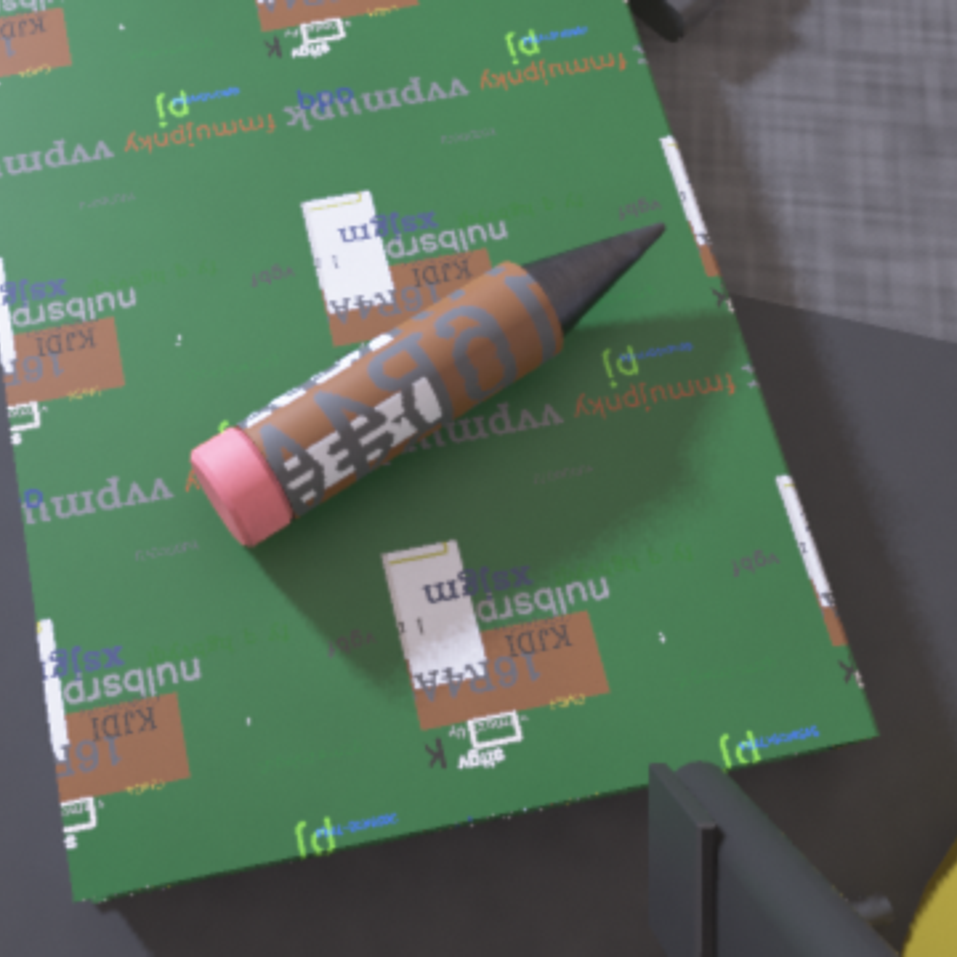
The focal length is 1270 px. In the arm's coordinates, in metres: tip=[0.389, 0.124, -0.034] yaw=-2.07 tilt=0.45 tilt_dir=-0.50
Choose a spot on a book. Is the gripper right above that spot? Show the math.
Book: at (455, 562)
Going straight down, the gripper lands at: (315, 866)
Gap right in the image ≈ 0.024 m
Gap up in the image ≈ 0.046 m
Image right, in the arm's axes = (cos(yaw), sin(yaw)) = (cos(-2.07), sin(-2.07)) = (-0.479, -0.878)
Image up, in the arm's axes = (-sin(yaw), cos(yaw)) = (0.878, -0.479)
Move = gap right × image right + gap up × image up = 0.024 × (-0.479, -0.878) + 0.046 × (0.878, -0.479) = (0.029, -0.043) m
New position = tip + move = (0.389, 0.124) + (0.029, -0.043) = (0.418, 0.081) m
Length of the move = √(0.029² + (-0.043)²) = 0.052 m
Lined up (within 0.02 m)? 0.052 ≥ 0.02, so no
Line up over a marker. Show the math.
Marker: at (405, 384)
Going straight down, the gripper lands at: (315, 866)
Gap right in the image ≈ 0.015 m
Gap up in the image ≈ 0.070 m
Image right, in the arm's axes = (cos(yaw), sin(yaw)) = (cos(-2.07), sin(-2.07)) = (-0.479, -0.878)
Image up, in the arm's axes = (-sin(yaw), cos(yaw)) = (0.878, -0.479)
Move = gap right × image right + gap up × image up = 0.015 × (-0.479, -0.878) + 0.070 × (0.878, -0.479) = (0.054, -0.047) m
New position = tip + move = (0.389, 0.124) + (0.054, -0.047) = (0.443, 0.077) m
Length of the move = √(0.054² + (-0.047)²) = 0.072 m
Lined up already (within 0.02 m)? 0.072 ≥ 0.02, so no
